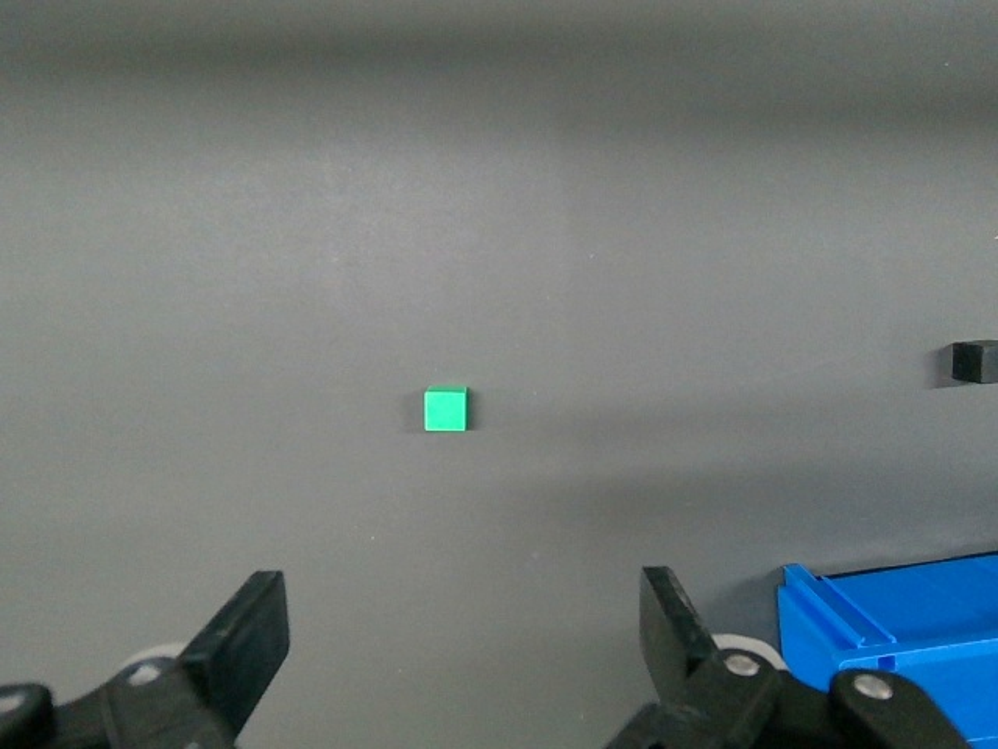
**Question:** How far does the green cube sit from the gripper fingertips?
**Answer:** It's 39.2 cm.

